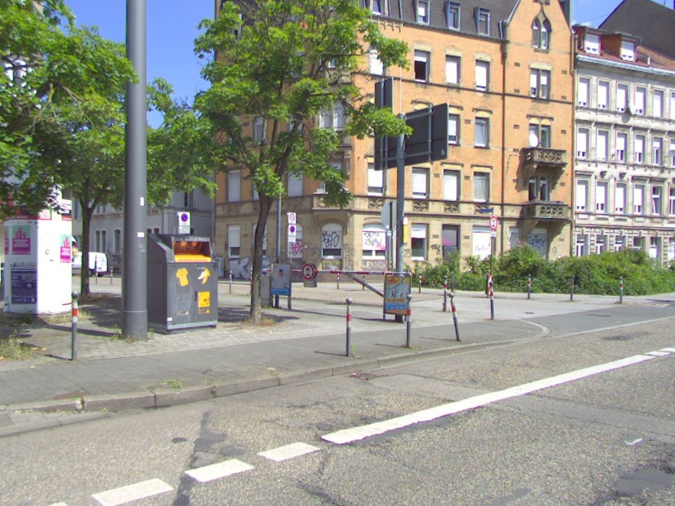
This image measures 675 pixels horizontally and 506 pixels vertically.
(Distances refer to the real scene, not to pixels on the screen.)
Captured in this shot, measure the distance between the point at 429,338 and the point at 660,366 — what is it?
3.57 m

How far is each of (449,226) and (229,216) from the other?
45.8 feet

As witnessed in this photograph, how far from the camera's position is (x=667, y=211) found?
147 ft

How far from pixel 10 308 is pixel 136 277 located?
3.84m

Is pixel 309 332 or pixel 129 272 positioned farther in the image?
pixel 309 332

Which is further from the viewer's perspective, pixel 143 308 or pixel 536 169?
pixel 536 169

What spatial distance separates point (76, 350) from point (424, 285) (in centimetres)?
2238

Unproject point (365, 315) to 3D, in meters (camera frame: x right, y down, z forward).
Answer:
(0.66, 1.54, 14.43)

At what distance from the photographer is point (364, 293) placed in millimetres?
23500

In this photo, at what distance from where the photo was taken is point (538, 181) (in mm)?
39181

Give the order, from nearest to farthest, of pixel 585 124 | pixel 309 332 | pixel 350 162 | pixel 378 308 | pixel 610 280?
1. pixel 309 332
2. pixel 378 308
3. pixel 610 280
4. pixel 350 162
5. pixel 585 124

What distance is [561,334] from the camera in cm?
1262

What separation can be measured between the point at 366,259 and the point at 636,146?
23.2 metres

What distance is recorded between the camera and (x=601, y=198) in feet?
138

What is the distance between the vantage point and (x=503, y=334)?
39.4 ft

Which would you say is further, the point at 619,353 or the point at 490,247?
the point at 490,247

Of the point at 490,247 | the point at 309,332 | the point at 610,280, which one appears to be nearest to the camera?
the point at 309,332

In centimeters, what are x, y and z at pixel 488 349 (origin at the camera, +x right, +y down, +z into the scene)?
(263, 165, 1046)

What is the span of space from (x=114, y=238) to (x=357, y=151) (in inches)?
931

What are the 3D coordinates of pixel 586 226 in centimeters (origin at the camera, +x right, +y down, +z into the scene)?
(1659, -175, 4100)

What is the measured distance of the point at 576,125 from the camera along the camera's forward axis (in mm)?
40421

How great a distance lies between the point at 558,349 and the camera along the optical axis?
10520 mm

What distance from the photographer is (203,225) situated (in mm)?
42935
